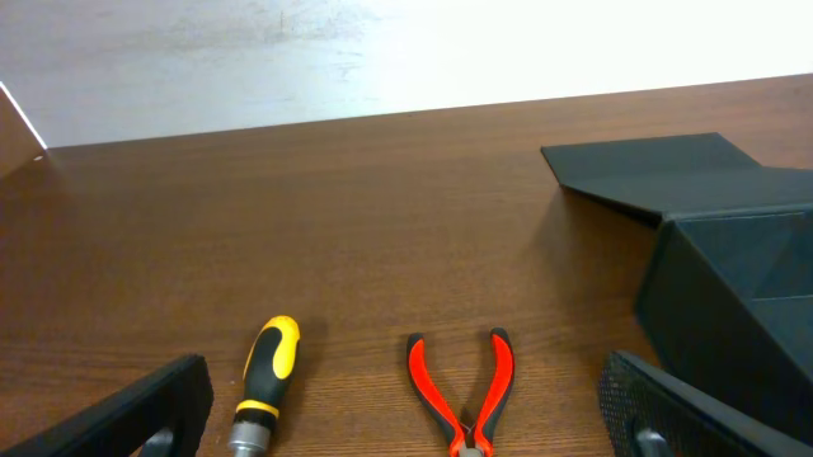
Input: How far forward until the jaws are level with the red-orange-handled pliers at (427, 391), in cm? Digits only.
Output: 10.7
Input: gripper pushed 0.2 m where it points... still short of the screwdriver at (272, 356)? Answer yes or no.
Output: no
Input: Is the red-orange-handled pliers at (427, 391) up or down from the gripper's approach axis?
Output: down
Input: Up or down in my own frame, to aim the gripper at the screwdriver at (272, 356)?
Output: down
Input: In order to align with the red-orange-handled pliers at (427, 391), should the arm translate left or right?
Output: right
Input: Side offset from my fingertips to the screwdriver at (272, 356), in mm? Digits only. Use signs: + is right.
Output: -83
